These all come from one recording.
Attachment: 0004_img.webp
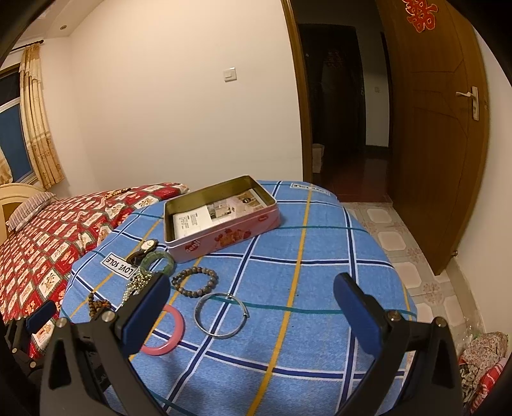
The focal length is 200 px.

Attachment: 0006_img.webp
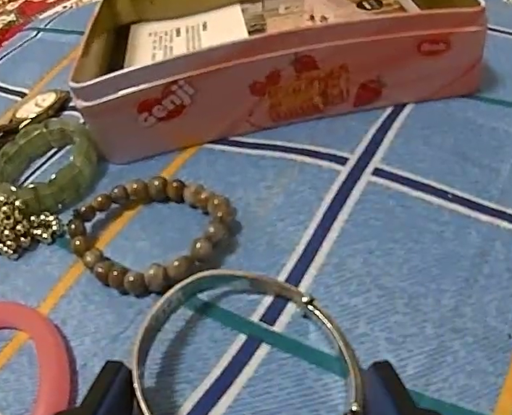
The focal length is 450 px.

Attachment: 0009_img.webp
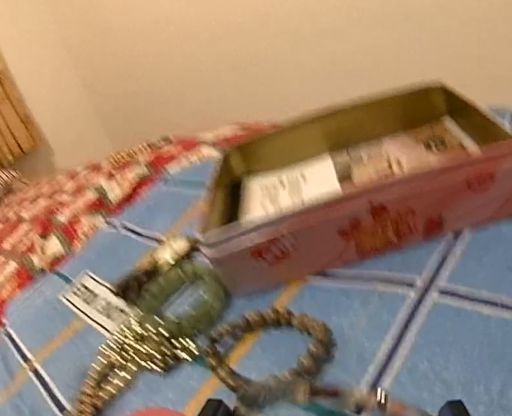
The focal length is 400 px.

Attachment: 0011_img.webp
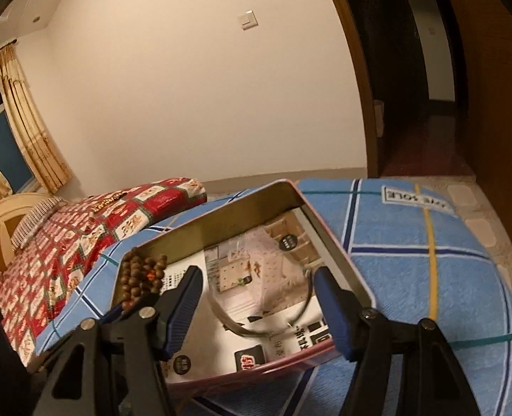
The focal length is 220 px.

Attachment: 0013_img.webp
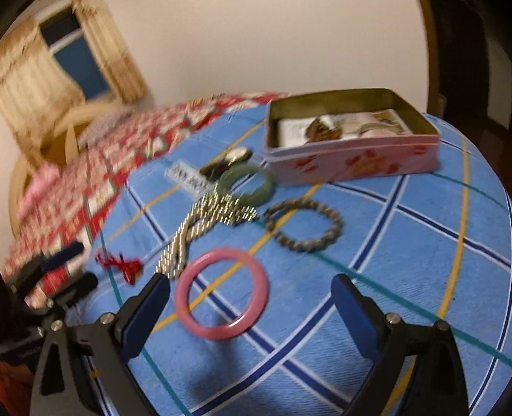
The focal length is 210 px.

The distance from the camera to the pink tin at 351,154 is 0.178 metres.
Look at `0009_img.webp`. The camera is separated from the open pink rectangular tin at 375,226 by 0.221 metres.
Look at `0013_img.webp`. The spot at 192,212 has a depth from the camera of 0.221 metres.
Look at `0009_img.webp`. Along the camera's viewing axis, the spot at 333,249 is 0.229 metres out.
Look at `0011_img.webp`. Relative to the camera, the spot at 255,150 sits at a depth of 1.344 metres.
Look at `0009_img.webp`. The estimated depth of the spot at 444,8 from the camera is 1.072 metres.
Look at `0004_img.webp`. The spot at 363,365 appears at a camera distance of 0.131 metres.
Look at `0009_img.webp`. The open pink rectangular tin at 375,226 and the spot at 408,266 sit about 0.030 metres from each other.
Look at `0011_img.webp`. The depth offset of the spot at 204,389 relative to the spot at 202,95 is -1.081 metres.
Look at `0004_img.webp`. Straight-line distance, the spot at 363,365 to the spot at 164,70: 1.818 metres.
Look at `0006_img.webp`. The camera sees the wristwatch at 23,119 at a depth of 0.250 metres.
